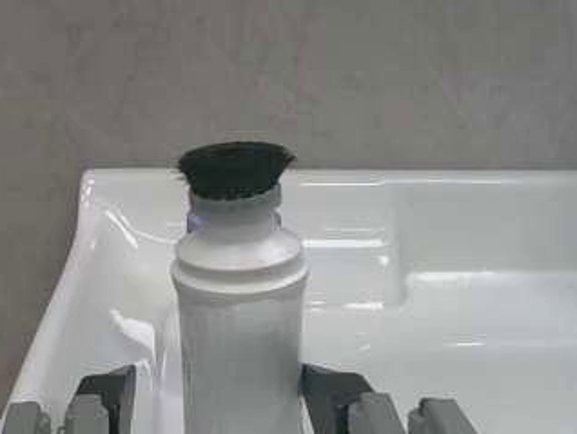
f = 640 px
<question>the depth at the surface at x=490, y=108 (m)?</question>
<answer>0.463 m.</answer>
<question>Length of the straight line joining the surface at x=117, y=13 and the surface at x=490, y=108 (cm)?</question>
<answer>26.0 cm.</answer>
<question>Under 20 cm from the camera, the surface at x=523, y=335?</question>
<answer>No.</answer>
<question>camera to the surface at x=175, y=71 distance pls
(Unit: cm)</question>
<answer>41.0 cm.</answer>
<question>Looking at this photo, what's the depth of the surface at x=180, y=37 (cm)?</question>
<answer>40.3 cm.</answer>
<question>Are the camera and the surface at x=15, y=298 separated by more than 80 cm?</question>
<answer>No.</answer>
